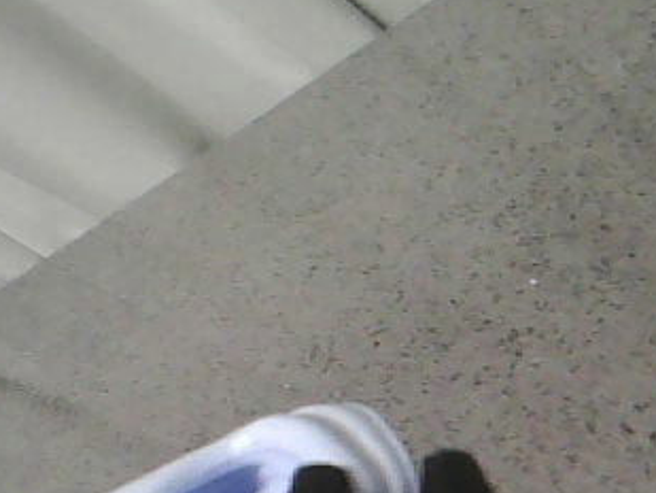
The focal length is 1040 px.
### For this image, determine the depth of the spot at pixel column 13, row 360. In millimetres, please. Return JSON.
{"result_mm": 776}

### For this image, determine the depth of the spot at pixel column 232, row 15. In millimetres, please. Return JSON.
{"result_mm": 615}

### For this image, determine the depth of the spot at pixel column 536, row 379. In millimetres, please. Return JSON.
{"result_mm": 366}

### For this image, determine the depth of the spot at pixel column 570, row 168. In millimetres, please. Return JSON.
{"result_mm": 414}

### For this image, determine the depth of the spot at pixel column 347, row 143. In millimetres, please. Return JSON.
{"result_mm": 567}

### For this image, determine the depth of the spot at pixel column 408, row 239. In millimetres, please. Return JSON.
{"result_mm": 475}

